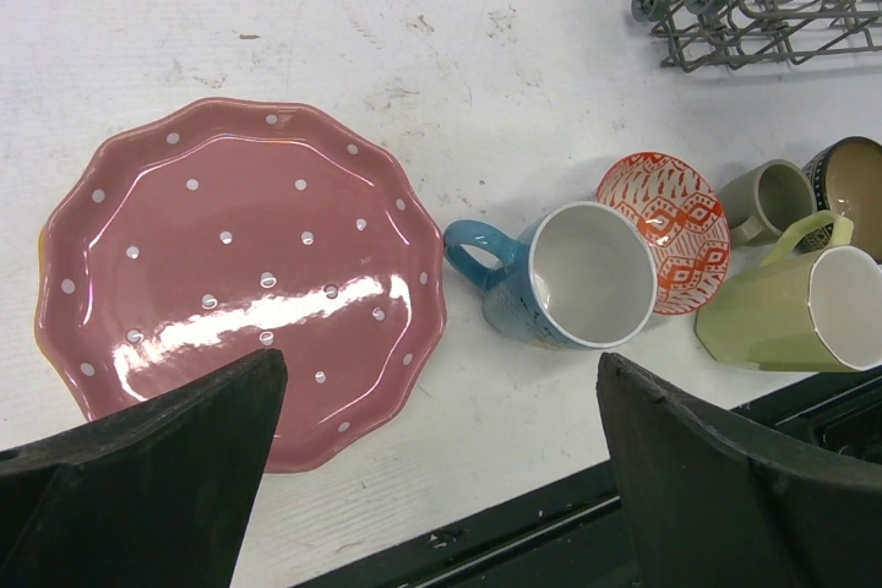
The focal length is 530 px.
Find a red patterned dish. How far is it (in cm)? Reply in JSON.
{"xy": [241, 238], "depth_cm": 28.3}
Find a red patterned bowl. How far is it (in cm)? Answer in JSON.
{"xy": [653, 189], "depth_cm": 40.8}
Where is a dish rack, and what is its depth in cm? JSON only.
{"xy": [733, 33], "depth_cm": 50.1}
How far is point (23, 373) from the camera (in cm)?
28.3
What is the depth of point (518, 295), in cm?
29.0
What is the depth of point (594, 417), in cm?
39.6
